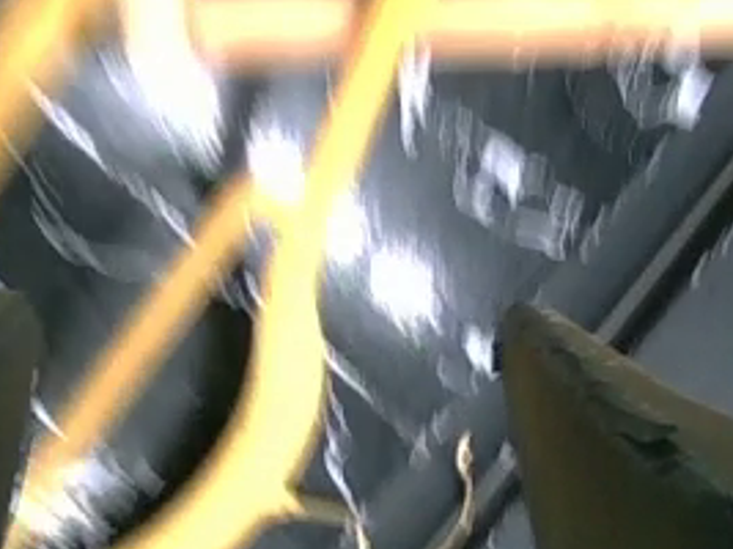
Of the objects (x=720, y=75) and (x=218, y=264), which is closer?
(x=218, y=264)

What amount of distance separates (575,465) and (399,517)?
228mm

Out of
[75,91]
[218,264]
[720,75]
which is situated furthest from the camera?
[720,75]

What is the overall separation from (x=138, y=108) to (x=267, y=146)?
0.125 feet

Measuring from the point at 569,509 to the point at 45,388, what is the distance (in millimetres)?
203

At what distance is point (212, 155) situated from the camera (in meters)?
0.294

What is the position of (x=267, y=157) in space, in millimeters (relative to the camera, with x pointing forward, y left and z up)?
(300, 28, 33)

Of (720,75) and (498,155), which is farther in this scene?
(720,75)

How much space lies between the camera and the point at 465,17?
25.5 cm

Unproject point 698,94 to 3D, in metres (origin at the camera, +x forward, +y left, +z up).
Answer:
(0.349, -0.106, 0.058)

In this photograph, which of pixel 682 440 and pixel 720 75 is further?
pixel 720 75

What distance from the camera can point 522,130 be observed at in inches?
12.91

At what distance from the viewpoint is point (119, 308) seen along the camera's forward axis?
293 mm

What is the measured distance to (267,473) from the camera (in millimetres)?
313

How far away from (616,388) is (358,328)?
21.0 centimetres

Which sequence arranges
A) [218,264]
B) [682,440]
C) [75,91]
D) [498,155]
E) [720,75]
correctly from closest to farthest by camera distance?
[682,440] < [75,91] < [218,264] < [498,155] < [720,75]

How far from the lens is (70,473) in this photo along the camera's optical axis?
11.71 inches

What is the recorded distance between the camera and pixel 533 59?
32.4 cm

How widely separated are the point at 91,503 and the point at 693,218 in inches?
8.24

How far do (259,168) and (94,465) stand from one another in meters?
0.095

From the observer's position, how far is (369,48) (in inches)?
9.79

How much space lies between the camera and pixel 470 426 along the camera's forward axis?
34.3 centimetres

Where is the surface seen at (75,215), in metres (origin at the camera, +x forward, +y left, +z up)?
(0.284, 0.079, 0.016)
